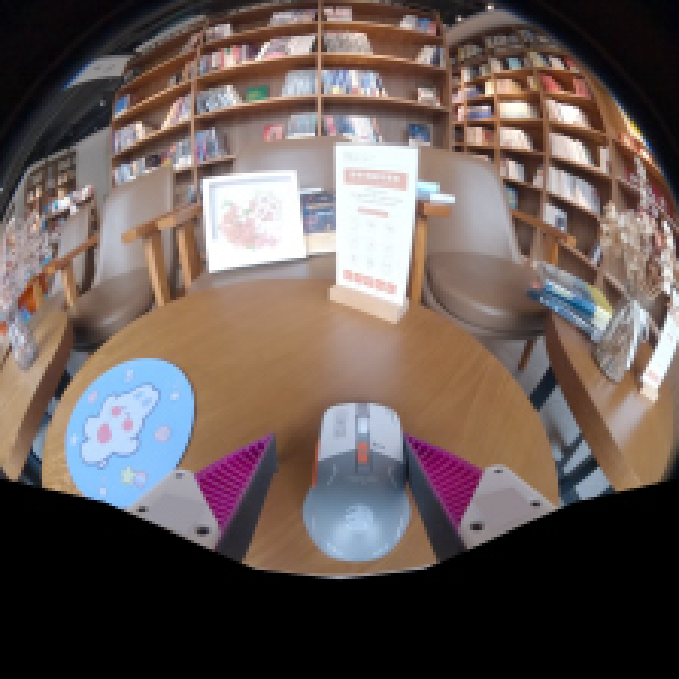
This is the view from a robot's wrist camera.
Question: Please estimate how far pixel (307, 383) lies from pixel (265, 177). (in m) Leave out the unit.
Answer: 0.685

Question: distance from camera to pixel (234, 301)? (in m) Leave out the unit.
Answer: 0.375

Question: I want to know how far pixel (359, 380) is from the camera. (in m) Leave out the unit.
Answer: 0.259

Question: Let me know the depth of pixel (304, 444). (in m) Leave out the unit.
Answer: 0.203

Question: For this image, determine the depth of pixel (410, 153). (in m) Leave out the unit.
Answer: 0.216

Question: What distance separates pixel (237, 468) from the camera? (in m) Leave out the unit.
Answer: 0.112

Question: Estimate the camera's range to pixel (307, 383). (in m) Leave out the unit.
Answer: 0.255

